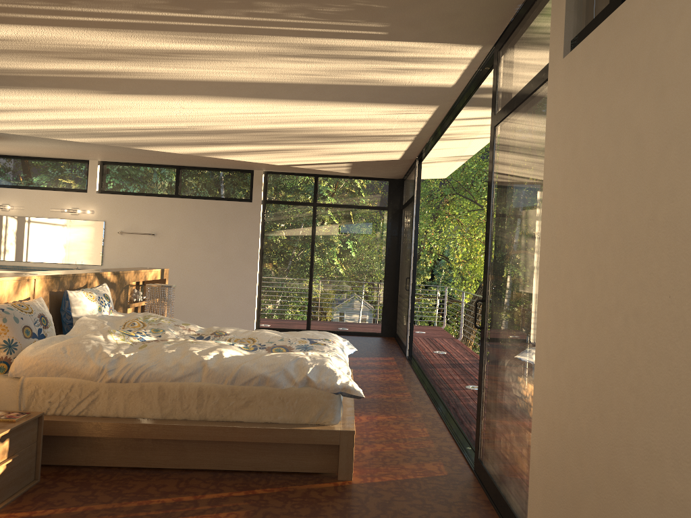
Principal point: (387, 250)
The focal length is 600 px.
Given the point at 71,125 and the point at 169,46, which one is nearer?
the point at 169,46

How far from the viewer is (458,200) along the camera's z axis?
14.7 meters

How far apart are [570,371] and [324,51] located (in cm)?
220

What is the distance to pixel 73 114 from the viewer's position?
4.01 metres

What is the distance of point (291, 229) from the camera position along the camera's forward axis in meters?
9.27

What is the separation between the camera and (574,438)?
6.31 ft

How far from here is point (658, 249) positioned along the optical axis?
1.46 m

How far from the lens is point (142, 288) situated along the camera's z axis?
6.07 metres

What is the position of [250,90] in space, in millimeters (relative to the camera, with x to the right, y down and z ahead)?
(-883, -1037, 3861)

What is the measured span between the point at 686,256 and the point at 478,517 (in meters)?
1.95

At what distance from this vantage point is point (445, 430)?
427 centimetres

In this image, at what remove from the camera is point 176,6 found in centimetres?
255

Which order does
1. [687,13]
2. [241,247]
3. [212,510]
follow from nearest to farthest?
[687,13] < [212,510] < [241,247]

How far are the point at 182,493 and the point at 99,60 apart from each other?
2.23 meters

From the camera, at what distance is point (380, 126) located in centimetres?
538

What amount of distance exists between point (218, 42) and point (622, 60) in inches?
80.9

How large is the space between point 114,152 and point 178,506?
4.39 metres

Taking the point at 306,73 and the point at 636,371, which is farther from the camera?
the point at 306,73

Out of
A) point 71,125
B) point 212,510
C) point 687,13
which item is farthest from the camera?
point 71,125

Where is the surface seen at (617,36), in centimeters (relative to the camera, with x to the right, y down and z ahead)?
(68, -63, 177)

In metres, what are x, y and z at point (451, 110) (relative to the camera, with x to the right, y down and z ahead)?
(0.54, -1.17, 5.01)

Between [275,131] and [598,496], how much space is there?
163 inches

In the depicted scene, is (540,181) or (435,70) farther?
(435,70)
